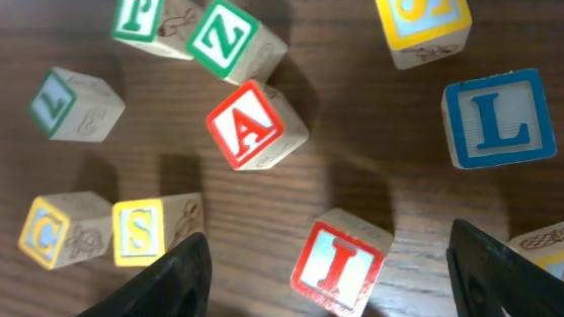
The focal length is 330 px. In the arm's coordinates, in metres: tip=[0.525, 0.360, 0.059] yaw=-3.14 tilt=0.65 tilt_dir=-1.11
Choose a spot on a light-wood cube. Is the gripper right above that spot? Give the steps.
Light-wood cube: pixel (347, 245)
Going straight down, the gripper lands at: (346, 241)
Offset right in the picture ≈ 0.001 m
Offset up in the picture ≈ -0.001 m
Picture right, in the arm's axes = (cos(yaw), sin(yaw)) = (cos(-3.14), sin(-3.14)) = (-1.000, -0.002)
Picture up, in the arm's axes = (-sin(yaw), cos(yaw)) = (0.002, -1.000)
Move = offset right × picture right + offset up × picture up = 0.001 × (-1.000, -0.002) + (-0.001) × (0.002, -1.000) = (-0.001, 0.001) m
Goal = tip + move = (0.525, 0.360) + (-0.001, 0.001) = (0.524, 0.361) m
Distance to move = √((-0.001)² + 0.001²) = 0.001 m
Lined up (within 0.02 m)? 0.001 < 0.02, so yes
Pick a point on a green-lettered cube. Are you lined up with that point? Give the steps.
Green-lettered cube: pixel (235, 46)
Going straight down, the gripper lands at: (346, 241)
Offset right in the picture ≈ -0.048 m
Offset up in the picture ≈ 0.081 m
Picture right, in the arm's axes = (cos(yaw), sin(yaw)) = (cos(-3.14), sin(-3.14)) = (-1.000, -0.002)
Picture up, in the arm's axes = (-sin(yaw), cos(yaw)) = (0.002, -1.000)
Move = offset right × picture right + offset up × picture up = -0.048 × (-1.000, -0.002) + 0.081 × (0.002, -1.000) = (0.048, -0.081) m
Goal = tip + move = (0.525, 0.360) + (0.048, -0.081) = (0.573, 0.279) m
Distance to move = √(0.048² + (-0.081)²) = 0.094 m
Lined up (within 0.02 m)? 0.094 ≥ 0.02, so no
